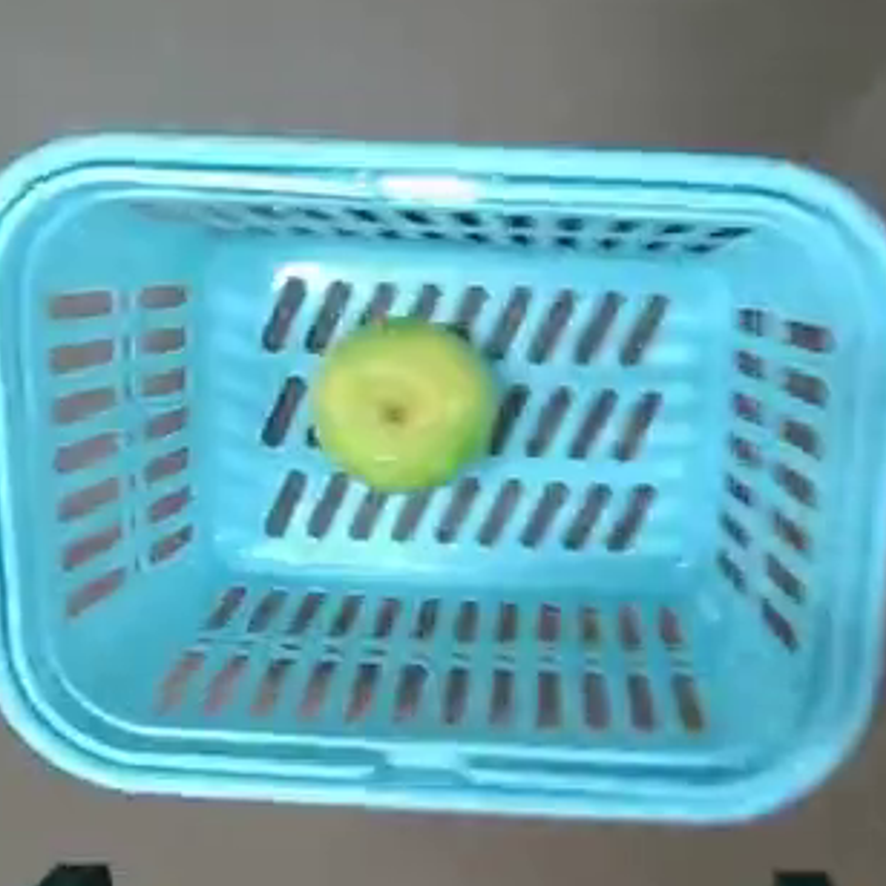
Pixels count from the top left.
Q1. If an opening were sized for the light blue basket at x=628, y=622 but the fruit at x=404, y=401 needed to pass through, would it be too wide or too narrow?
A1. too wide

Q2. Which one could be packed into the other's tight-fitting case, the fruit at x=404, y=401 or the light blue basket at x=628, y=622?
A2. the fruit

